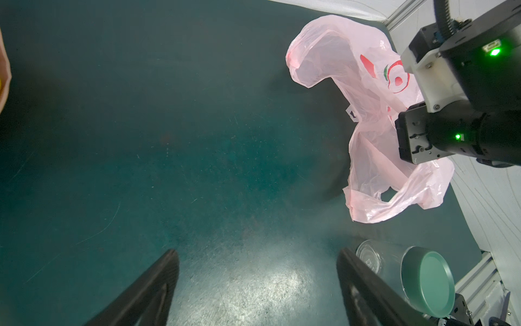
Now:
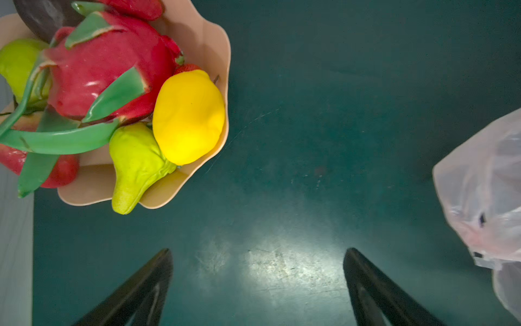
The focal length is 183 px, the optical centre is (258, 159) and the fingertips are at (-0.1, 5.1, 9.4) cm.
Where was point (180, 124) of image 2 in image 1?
out of view
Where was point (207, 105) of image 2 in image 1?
out of view
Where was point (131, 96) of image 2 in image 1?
out of view
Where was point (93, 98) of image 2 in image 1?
out of view
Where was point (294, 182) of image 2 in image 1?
[140, 157]
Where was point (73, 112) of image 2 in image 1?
out of view
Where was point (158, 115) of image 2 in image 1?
out of view
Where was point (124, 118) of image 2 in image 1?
out of view
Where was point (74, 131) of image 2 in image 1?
out of view
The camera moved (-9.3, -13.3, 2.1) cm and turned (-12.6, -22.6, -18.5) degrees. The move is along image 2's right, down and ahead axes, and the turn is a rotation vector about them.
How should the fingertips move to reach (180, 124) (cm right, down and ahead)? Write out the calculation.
Same point in image 1: out of view, so can't triangulate
Depth: about 16.4 cm
Right of the camera: about -7.1 cm
Down from the camera: about -2.9 cm
From the fingertips = (right, down, depth) - fingertips = (-7.1, -2.9, 16.4) - (-0.1, 5.1, 9.4) = (-7.0, -8.0, 7.0) cm
Between the fingers? no
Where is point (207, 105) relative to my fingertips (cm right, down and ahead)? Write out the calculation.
Same point in image 1: out of view, so can't triangulate
Depth: about 17.3 cm
Right of the camera: about -4.8 cm
Down from the camera: about -4.7 cm
From the fingertips = (right, down, depth) - fingertips = (-4.8, -4.7, 17.3) - (-0.1, 5.1, 9.4) = (-4.7, -9.8, 7.9) cm
Between the fingers? no
